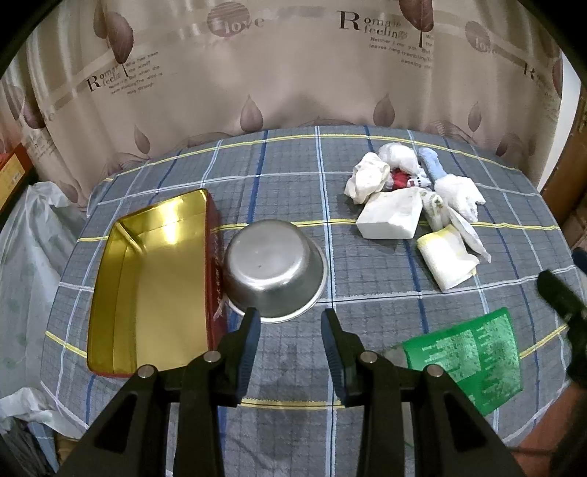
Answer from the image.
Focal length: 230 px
### what depth is the table located at column 286, row 176 at
(in centimeters) No need to be exact. Just the number.
36

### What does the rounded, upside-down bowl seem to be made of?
metal

### depth of the spot at column 212, row 84
(in centimeters) No need to be exact. Just the number.
33

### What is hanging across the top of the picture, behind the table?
a beige curtain with leaf prints

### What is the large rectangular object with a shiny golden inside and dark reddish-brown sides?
an open box or tray

### The table located at column 286, row 176 to the white packet located at column 391, row 215, how far (centimeters)? No need to be exact. Just the number.
19

### Need depth of the spot at column 250, row 384 from the camera. (in centimeters) No need to be exact. Just the number.
19

